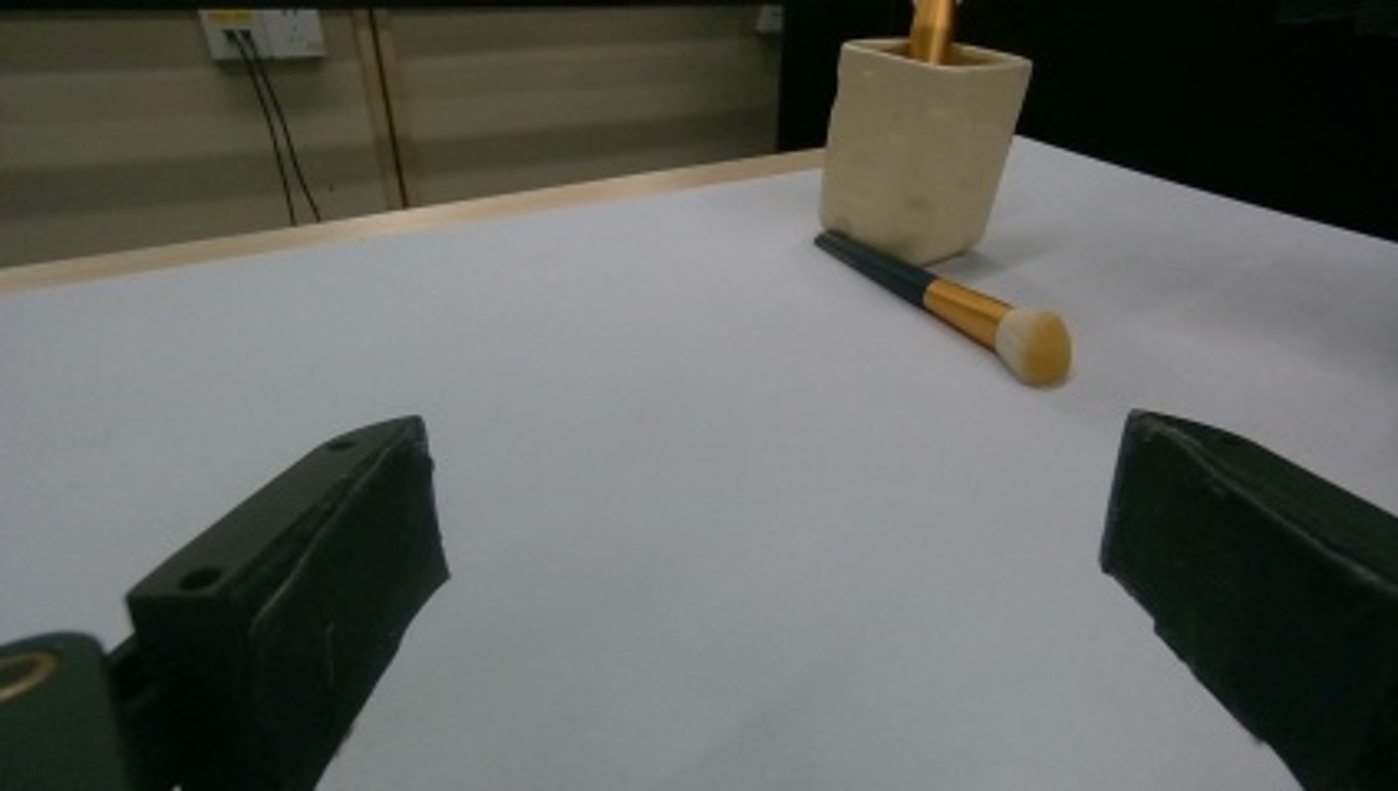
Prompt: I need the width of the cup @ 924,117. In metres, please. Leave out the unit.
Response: 0.10

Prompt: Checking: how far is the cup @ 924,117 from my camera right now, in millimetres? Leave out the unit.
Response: 354

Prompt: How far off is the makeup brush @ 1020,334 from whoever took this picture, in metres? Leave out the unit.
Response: 0.31

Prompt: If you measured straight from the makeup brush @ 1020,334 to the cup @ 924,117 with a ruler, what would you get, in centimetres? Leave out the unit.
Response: 12

